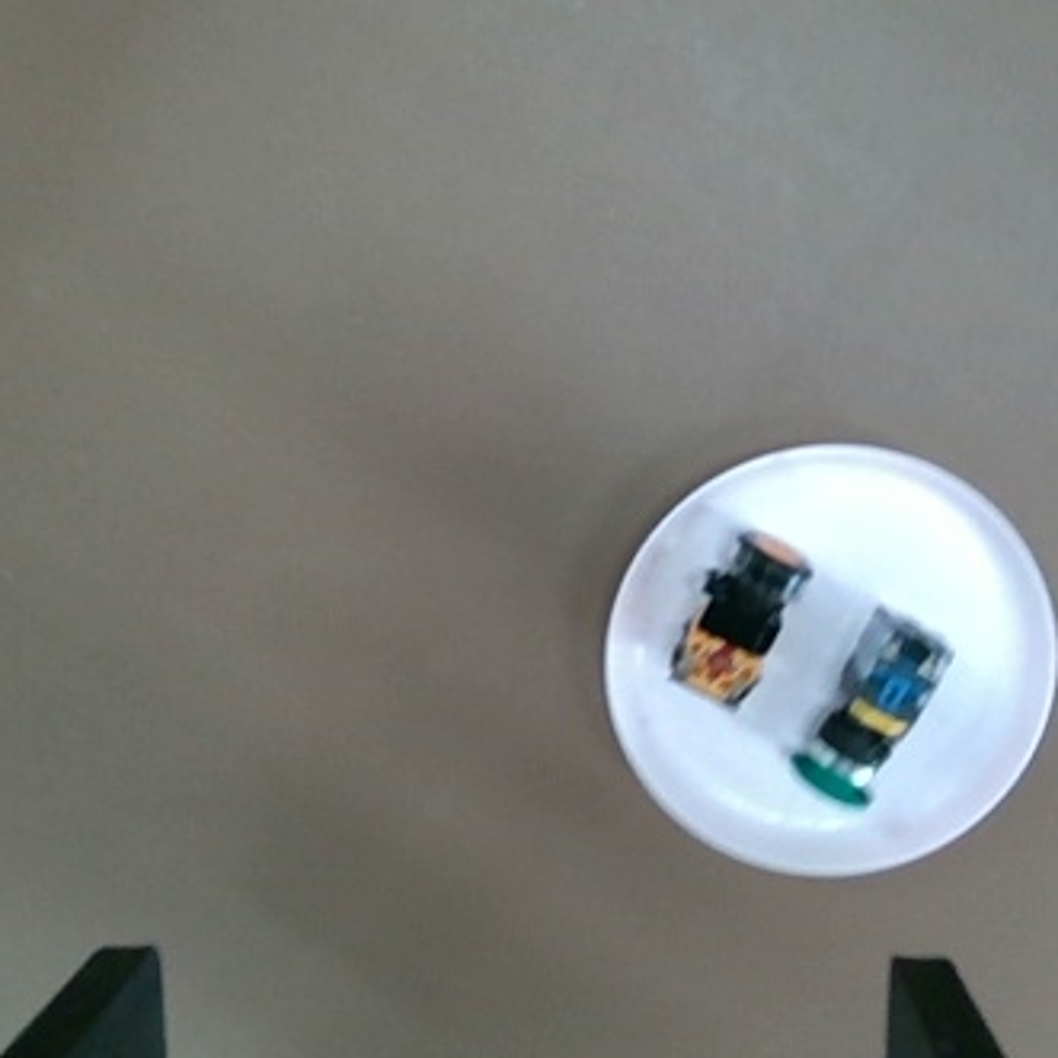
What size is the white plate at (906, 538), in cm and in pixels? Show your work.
Physical size ~ 18.8 cm
Edge pixels: (605, 660), (1056, 660)
Size in the image = 1056 - 605 = 451 px
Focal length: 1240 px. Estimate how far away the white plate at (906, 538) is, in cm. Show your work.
Depth = focal length * physical size / size in the image = 1240 * 18.8 / 451 = 51.7 cm
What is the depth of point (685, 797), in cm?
54.0
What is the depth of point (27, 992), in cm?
59.9
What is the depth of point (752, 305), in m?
0.51
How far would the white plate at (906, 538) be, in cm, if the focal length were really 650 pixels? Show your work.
Depth = focal length * physical size / size in the image = 650 * 18.8 / 451 = 27.1 cm
